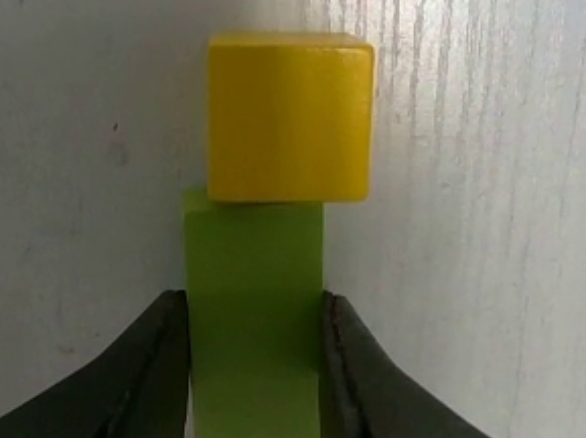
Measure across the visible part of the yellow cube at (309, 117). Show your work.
Physical size: about 2.4 cm
Edges: (209, 117), (370, 117)
Size in the image = 370 - 209 = 161 px
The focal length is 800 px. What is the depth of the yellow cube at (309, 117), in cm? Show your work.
Distance = focal length * physical size / size in the image = 800 * 2.4 / 161 = 11.9 cm
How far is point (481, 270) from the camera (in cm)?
15.6
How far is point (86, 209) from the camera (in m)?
0.148
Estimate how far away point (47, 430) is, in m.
0.084
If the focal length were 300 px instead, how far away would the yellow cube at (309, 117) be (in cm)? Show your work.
Distance = focal length * physical size / size in the image = 300 * 2.4 / 161 = 4.5 cm
